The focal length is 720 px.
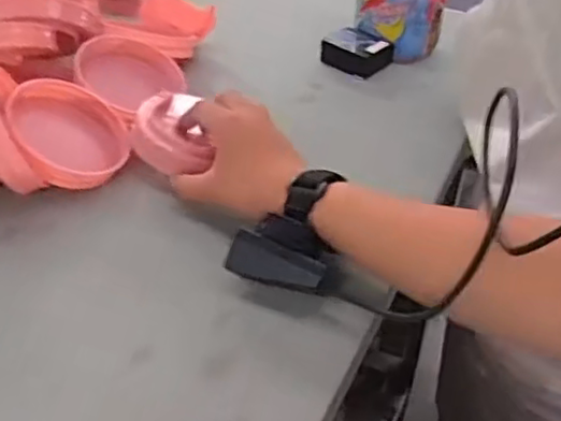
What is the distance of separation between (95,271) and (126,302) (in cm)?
3.2

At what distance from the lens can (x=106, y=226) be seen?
51.8 centimetres

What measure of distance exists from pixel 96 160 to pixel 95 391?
0.218m

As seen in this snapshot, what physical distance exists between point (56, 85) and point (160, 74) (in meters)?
0.124

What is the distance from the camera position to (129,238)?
0.497 meters

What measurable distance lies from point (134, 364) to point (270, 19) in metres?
0.658

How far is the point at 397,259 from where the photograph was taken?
0.461 m

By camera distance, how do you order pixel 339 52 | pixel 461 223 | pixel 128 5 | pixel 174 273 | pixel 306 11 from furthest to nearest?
pixel 306 11 → pixel 128 5 → pixel 339 52 → pixel 174 273 → pixel 461 223

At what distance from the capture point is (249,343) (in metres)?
0.465

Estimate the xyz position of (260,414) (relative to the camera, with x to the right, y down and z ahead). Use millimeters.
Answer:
(-11, 118, 433)

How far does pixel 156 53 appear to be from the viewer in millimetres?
687

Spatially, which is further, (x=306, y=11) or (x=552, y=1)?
(x=306, y=11)

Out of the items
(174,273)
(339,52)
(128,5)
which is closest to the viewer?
(174,273)

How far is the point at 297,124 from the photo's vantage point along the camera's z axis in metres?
0.712

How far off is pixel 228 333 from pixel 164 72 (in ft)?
1.062

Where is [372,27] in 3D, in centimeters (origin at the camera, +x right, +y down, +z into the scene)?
(10.2, -20.3, 77.3)

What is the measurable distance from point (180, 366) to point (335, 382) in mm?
95

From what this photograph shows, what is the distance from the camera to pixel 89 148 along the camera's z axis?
591 mm

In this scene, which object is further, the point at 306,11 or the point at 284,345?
the point at 306,11

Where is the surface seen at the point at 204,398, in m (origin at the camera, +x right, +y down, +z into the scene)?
(-0.043, 0.110, 0.437)

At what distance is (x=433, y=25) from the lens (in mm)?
768

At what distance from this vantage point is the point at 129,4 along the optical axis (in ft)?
2.754

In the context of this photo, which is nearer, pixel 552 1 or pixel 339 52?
pixel 552 1
